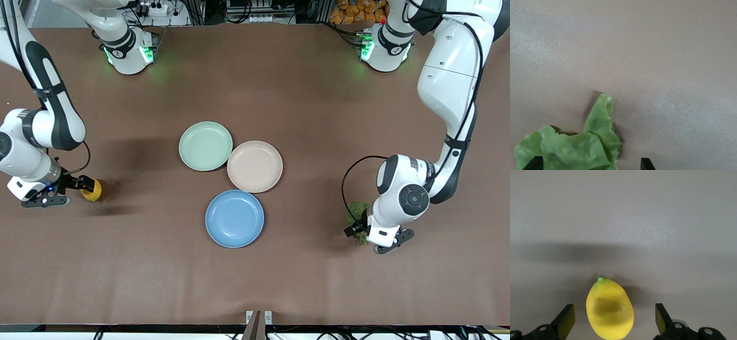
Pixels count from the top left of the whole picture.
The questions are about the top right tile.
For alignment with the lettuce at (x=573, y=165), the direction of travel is left.
